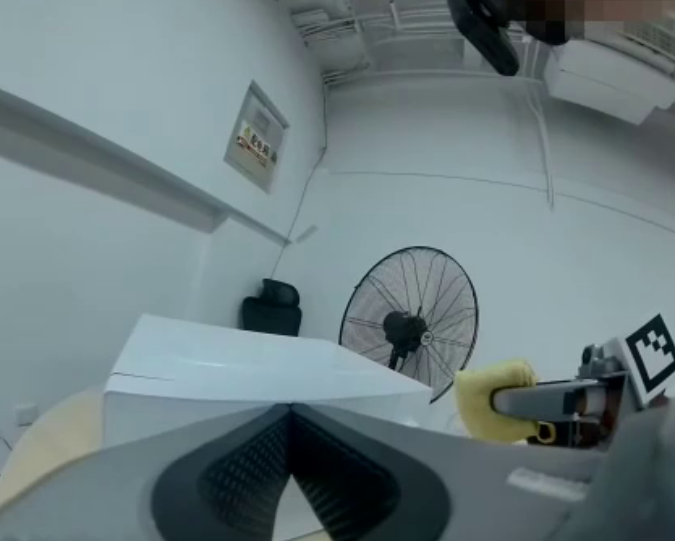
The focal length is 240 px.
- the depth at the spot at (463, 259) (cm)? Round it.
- It's about 160 centimeters away.
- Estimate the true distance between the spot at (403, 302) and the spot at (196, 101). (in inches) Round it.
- Best guess: 53 inches.
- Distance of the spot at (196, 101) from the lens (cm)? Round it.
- About 88 centimeters.
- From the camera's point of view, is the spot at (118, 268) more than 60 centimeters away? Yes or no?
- Yes
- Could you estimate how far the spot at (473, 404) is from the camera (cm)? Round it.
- The depth is 22 centimeters.
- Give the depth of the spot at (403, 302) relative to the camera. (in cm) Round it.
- Somewhere near 115 centimeters.
